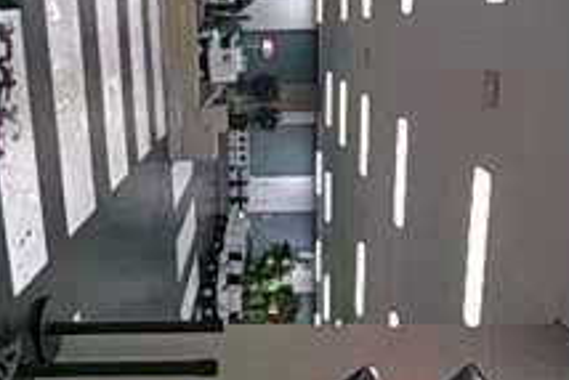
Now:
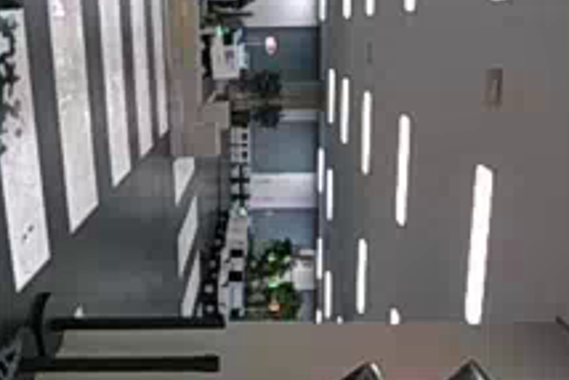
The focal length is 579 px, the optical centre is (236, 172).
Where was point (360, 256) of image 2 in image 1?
[358, 258]
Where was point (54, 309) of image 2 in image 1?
[53, 313]
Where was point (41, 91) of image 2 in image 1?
[38, 94]
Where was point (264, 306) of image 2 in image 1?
[263, 310]
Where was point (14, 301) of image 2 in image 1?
[12, 306]
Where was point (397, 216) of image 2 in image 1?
[395, 218]
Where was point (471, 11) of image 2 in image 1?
[468, 13]
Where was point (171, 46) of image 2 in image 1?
[168, 49]
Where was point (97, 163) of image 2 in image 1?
[94, 167]
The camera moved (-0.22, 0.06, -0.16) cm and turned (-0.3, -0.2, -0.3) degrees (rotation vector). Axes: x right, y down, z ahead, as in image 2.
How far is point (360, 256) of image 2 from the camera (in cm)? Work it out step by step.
In image 1: (358, 258)
Lens distortion: small
Without the rotation = (358, 258) rotated by (0.3, 0.2, 0.3) degrees = (360, 256)
Shift in x = 360 - 360 = 0 px, too small to triangulate
Estimated depth ≈ 873.7 cm
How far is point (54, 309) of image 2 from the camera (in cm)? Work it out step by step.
In image 1: (53, 313)
Lens distortion: small
Without the rotation = (53, 313) rotated by (0.3, 0.2, 0.3) degrees = (55, 309)
Shift in x = 55 - 54 = 1 px, too small to triangulate
Estimated depth ≈ 291.2 cm
